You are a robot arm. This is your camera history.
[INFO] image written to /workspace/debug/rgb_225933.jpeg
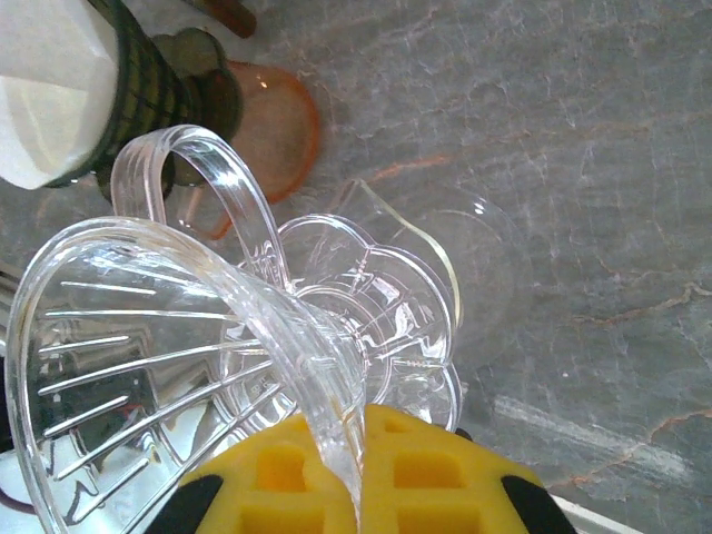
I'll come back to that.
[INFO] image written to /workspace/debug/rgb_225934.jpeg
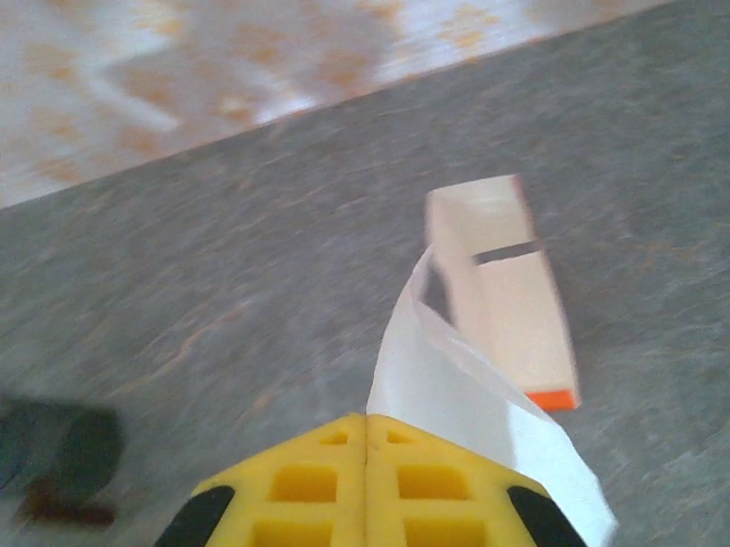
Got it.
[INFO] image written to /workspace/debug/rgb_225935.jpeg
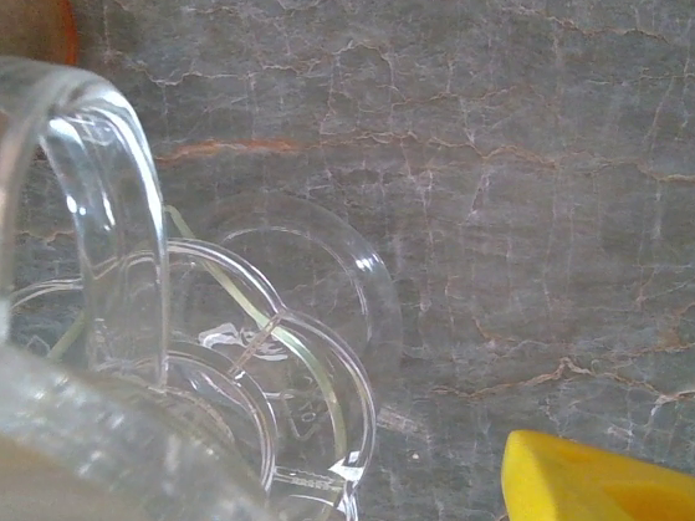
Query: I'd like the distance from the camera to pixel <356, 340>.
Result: 0.220m
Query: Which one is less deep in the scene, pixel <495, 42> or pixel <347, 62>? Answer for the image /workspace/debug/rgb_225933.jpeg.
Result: Pixel <495, 42>
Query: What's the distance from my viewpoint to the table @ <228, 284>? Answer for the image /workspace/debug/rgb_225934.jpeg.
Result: 0.479m
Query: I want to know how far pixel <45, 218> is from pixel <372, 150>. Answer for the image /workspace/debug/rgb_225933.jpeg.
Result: 0.427m
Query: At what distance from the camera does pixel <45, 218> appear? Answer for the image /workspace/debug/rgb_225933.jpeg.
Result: 0.505m
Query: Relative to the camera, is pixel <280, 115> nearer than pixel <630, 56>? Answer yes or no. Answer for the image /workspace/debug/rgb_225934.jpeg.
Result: No
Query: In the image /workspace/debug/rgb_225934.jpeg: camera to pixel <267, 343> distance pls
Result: 0.434m
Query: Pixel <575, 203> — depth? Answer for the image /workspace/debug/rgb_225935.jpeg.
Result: 0.209m
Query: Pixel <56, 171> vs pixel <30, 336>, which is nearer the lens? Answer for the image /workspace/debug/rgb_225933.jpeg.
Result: Pixel <30, 336>
